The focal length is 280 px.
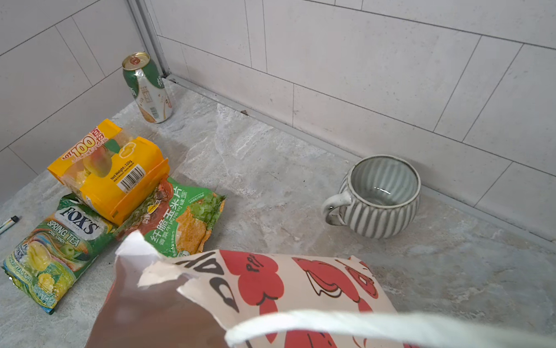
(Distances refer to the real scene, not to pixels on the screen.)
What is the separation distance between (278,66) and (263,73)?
4.2cm

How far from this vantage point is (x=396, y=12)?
1.245 feet

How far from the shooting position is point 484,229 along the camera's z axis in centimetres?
41.5

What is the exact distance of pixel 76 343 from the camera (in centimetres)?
32.7

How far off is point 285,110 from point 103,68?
0.43 meters

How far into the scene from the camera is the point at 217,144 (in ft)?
1.80

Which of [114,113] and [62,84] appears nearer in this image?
[62,84]

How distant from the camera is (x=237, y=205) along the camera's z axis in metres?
0.46

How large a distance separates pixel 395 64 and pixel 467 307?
30.3 centimetres

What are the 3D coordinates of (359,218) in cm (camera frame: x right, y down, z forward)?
(10.5, 5.7, 37.4)

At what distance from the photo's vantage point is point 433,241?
40.5cm

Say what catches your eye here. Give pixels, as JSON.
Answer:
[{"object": "paper bag", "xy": [315, 318]}, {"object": "white cord handle", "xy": [423, 333]}]

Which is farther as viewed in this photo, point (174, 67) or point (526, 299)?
point (174, 67)

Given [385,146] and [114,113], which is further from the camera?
[114,113]

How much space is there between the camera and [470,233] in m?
0.41

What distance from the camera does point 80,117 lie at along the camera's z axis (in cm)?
62.6

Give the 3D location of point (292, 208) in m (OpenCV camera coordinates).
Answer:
(0.021, 0.055, 0.449)

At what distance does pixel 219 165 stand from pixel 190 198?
111 millimetres
